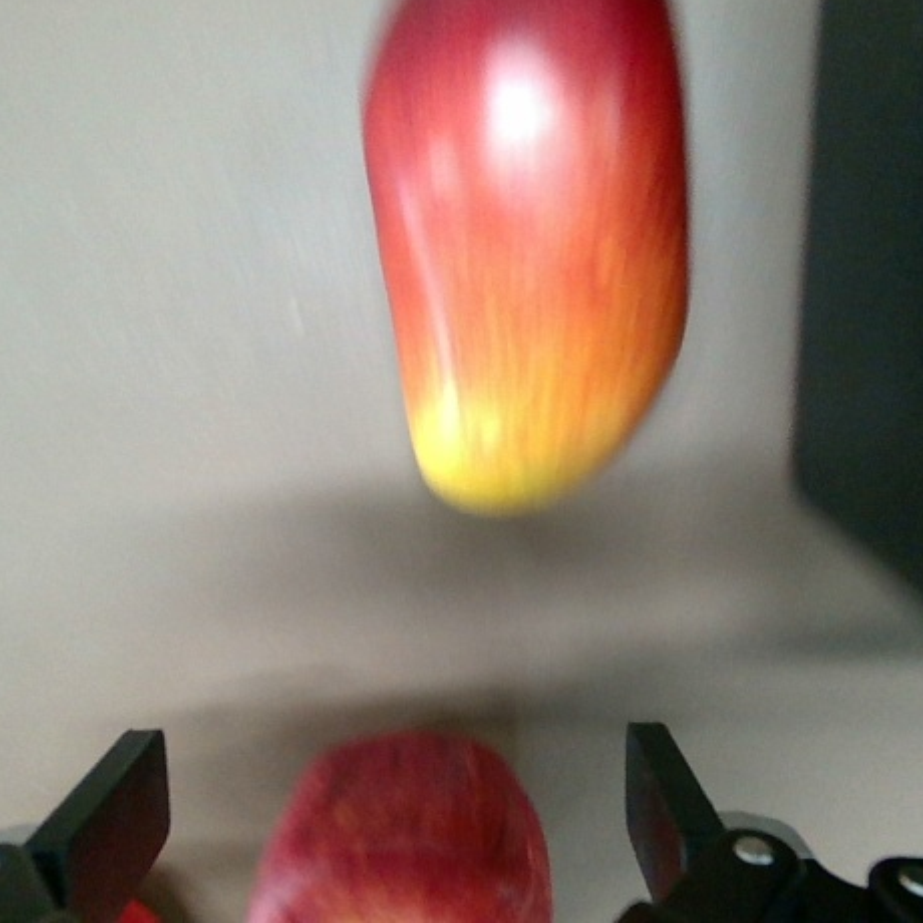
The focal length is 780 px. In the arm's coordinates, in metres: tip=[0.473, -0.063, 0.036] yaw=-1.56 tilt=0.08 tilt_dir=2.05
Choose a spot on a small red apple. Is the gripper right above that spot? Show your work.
Small red apple: at (400, 851)
Spot straight below the gripper: (421, 669)
Error right in the image ≈ 0.002 m
Error up in the image ≈ -0.013 m
Image right, in the arm's axes = (cos(yaw), sin(yaw)) = (cos(-1.56), sin(-1.56)) = (0.011, -1.000)
Image up, in the arm's axes = (-sin(yaw), cos(yaw)) = (1.000, 0.011)
Move = error right × image right + error up × image up = 0.002 × (0.011, -1.000) + (-0.013) × (1.000, 0.011) = (-0.013, -0.002) m
Target = tip + move = (0.473, -0.063) + (-0.013, -0.002) = (0.460, -0.065) m
Length of the move = √((-0.013)² + (-0.002)²) = 0.013 m
Lined up (within 0.02 m)? 0.013 < 0.02, so yes
